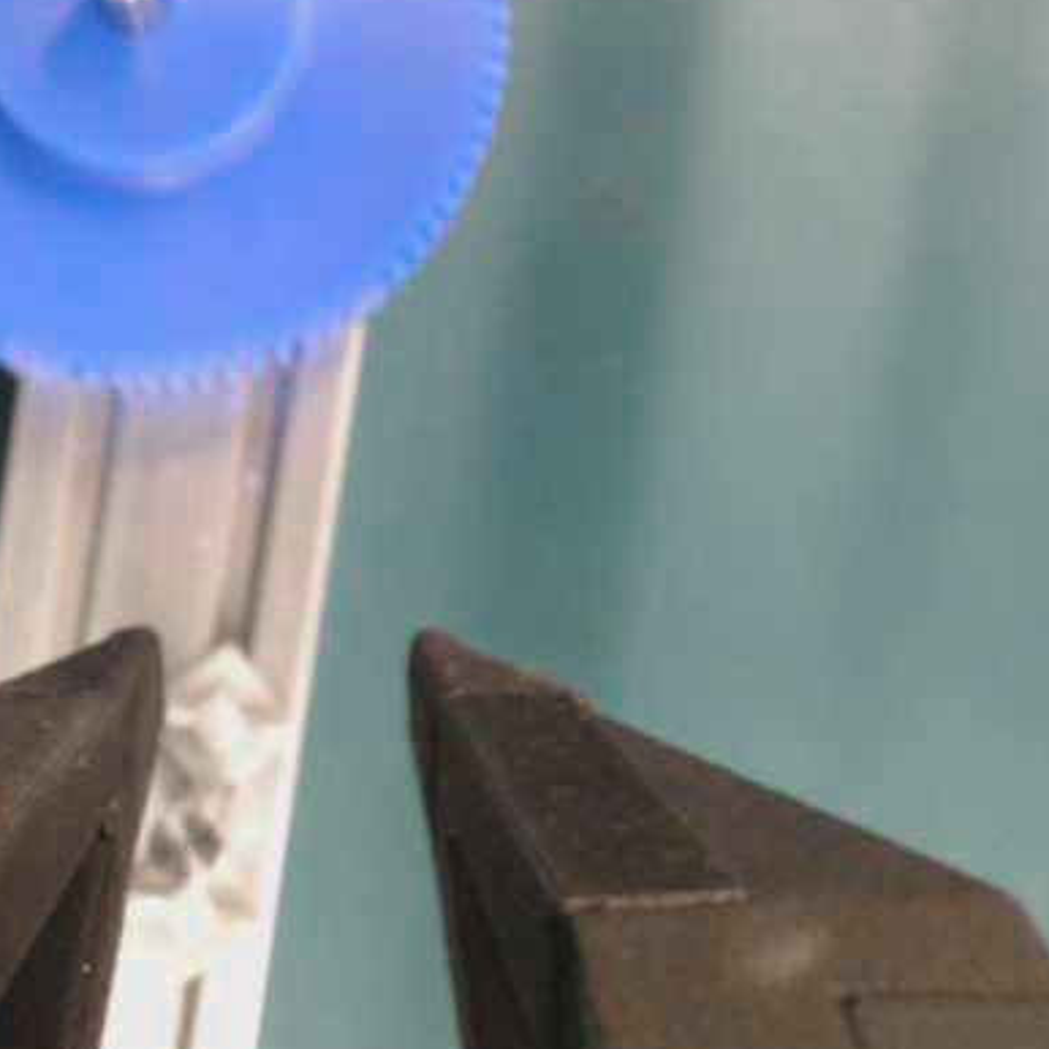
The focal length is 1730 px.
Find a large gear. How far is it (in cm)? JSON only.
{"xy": [178, 197], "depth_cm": 30.1}
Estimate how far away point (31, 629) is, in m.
0.332
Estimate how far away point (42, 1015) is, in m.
0.132
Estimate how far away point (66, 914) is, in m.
0.137
